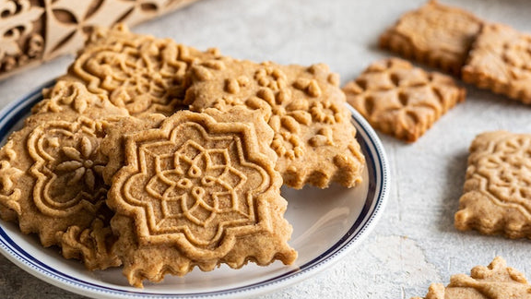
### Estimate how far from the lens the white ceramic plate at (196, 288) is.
49.4 cm

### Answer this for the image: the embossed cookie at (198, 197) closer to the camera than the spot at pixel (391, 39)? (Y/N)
Y

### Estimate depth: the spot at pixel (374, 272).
53.8 cm

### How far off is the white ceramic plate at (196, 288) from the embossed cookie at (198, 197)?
3.2 cm

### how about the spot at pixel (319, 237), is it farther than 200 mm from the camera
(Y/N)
Y

